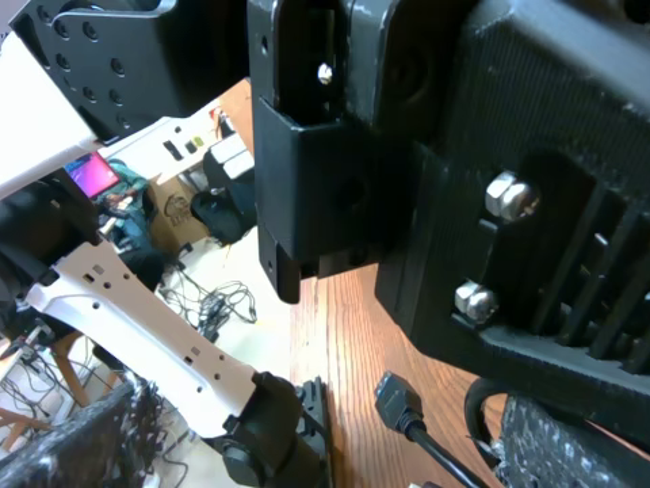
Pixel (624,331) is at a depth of 6.3 centimeters.
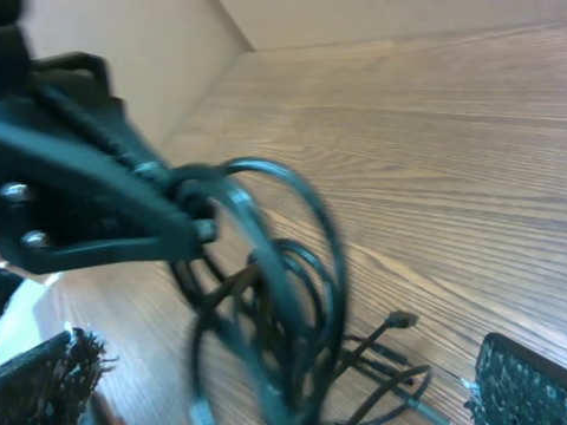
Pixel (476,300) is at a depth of 34.4 centimeters.
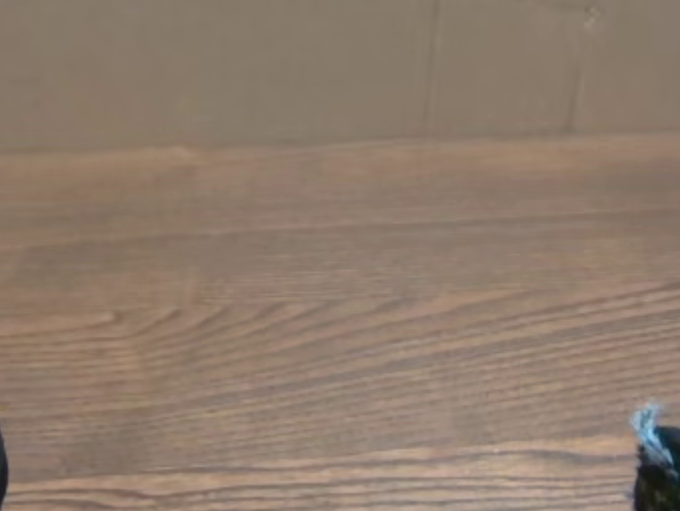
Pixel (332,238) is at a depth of 47.0 centimeters.
